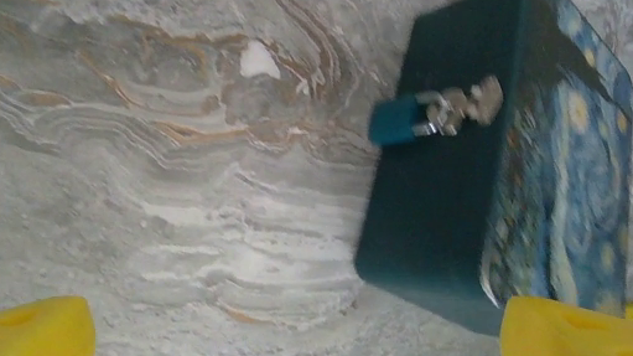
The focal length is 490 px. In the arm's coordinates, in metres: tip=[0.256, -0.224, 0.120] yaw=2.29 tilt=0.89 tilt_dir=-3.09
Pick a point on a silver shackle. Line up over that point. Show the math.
Silver shackle: at (424, 130)
Going straight down, the gripper lands at: (118, 286)
Error right in the picture ≈ 0.127 m
Error up in the picture ≈ 0.069 m
Picture right, in the arm's axes = (cos(yaw), sin(yaw)) = (cos(2.29), sin(2.29)) = (-0.659, 0.752)
Picture up, in the arm's axes = (-sin(yaw), cos(yaw)) = (-0.752, -0.659)
Move = error right × picture right + error up × picture up = 0.127 × (-0.659, 0.752) + 0.069 × (-0.752, -0.659) = (-0.136, 0.050) m
Target = tip + move = (0.256, -0.224) + (-0.136, 0.050) = (0.120, -0.174) m
Distance to move = √((-0.136)² + 0.050²) = 0.145 m
Already lined up (within 0.02 m)? 0.145 ≥ 0.02, so no
